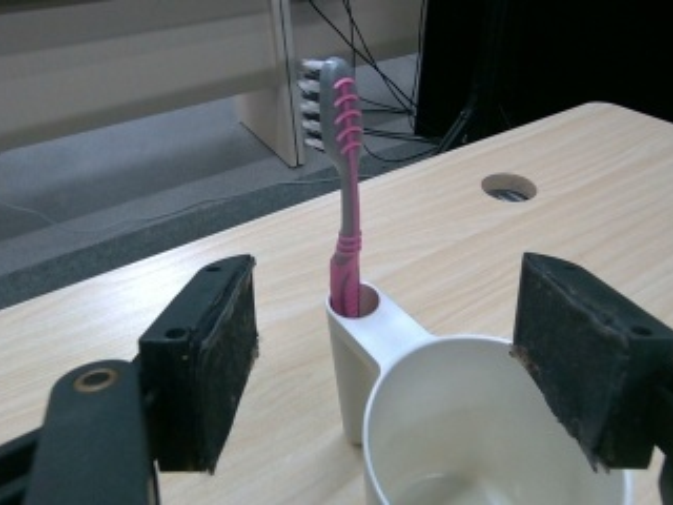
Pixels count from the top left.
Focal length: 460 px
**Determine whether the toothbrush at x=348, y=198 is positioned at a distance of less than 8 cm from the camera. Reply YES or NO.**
NO

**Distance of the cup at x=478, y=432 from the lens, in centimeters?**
19.2 cm

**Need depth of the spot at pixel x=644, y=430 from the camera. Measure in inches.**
2.7 in

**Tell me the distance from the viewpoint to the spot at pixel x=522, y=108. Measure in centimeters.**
135.5 cm

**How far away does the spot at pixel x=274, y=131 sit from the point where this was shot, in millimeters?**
1792 mm

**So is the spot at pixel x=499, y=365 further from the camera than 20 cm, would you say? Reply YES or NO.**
NO

